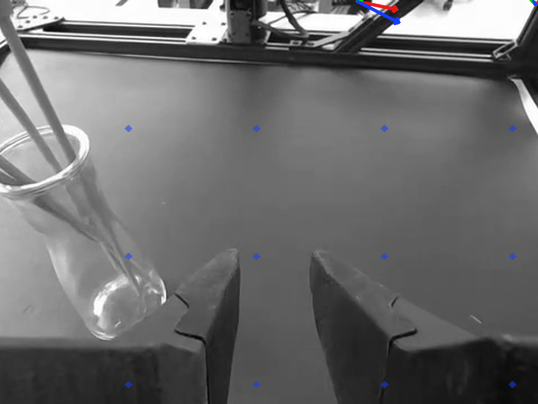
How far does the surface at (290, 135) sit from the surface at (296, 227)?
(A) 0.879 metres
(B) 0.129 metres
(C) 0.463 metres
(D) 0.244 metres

(B) 0.129 metres

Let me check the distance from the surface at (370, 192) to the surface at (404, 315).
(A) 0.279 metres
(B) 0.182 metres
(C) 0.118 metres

(A) 0.279 metres

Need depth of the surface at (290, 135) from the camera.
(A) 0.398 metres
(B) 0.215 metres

(A) 0.398 metres

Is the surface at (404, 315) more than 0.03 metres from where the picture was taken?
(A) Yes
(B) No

(A) Yes

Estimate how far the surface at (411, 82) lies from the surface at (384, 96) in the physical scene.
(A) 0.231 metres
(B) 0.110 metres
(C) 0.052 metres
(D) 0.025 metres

(C) 0.052 metres

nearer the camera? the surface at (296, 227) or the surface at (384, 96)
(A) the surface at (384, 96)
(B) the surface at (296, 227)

(B) the surface at (296, 227)

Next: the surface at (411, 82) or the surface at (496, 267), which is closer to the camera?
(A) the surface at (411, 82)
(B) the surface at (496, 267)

(B) the surface at (496, 267)

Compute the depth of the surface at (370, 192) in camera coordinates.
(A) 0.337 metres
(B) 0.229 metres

(A) 0.337 metres

